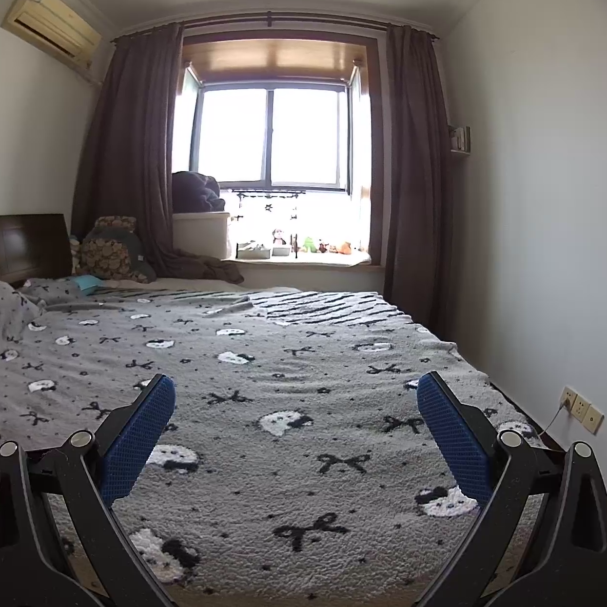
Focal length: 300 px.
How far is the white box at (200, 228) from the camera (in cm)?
196.7
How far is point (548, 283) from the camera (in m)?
0.99
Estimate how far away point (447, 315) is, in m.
1.87
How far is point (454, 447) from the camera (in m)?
0.08
